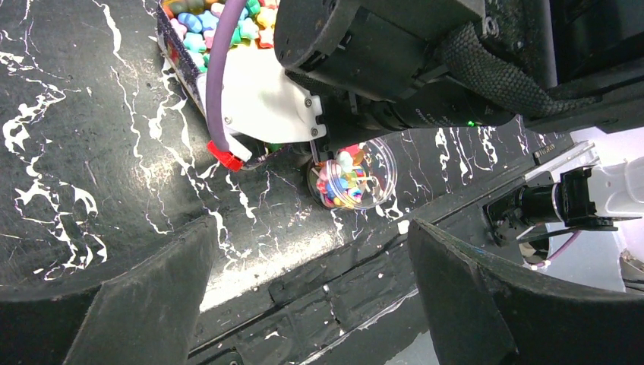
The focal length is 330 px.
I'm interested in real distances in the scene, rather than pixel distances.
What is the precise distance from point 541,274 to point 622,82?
71mm

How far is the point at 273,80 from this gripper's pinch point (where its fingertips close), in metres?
0.098

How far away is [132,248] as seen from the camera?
296mm

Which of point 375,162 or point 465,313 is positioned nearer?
point 465,313

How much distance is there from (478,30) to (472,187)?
1.461 ft

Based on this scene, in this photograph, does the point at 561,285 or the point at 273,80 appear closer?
the point at 561,285

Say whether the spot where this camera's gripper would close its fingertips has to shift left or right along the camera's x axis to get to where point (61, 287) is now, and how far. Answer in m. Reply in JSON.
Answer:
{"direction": "left", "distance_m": 0.054}

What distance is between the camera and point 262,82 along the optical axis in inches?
7.62

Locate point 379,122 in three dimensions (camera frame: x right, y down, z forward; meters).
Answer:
(0.041, -0.040, 0.211)

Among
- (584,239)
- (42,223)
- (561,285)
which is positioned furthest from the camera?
(584,239)

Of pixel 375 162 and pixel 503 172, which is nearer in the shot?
pixel 375 162

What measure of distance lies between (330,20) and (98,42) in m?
0.305

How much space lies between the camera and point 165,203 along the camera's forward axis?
31.4 centimetres

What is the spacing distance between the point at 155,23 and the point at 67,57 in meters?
0.087

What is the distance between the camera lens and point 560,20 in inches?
4.52

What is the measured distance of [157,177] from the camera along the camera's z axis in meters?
0.314

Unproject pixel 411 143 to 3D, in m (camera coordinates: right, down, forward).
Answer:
(0.137, -0.060, 0.467)

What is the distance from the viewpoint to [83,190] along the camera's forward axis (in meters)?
0.286

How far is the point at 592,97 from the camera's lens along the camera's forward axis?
10.9 cm

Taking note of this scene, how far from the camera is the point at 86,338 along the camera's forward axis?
0.065m

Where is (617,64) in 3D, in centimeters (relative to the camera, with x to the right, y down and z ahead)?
(9.6, -3.9, 10.4)

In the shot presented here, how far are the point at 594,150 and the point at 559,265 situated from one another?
299mm

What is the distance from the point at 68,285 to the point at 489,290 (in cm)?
9.8

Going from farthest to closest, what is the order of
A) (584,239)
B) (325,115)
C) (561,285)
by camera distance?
(584,239), (325,115), (561,285)

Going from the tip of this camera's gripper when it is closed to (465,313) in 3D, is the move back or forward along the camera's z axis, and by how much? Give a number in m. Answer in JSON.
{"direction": "back", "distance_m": 0.057}

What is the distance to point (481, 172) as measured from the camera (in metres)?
0.525

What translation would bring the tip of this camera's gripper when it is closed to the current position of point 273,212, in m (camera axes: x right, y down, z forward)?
(-0.044, 0.012, 0.211)
